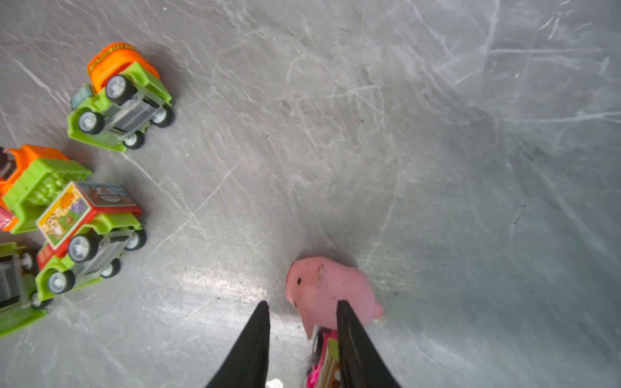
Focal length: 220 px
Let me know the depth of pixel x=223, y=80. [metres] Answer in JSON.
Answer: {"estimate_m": 0.13}
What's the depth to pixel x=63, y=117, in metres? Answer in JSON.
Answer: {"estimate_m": 0.14}
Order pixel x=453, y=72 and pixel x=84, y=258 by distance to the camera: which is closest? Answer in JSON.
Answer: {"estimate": "pixel x=84, y=258"}
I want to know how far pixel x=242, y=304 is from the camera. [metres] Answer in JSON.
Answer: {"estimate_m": 0.13}
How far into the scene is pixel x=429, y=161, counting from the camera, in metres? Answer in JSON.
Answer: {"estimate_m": 0.13}
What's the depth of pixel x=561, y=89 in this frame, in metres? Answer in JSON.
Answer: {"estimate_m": 0.13}
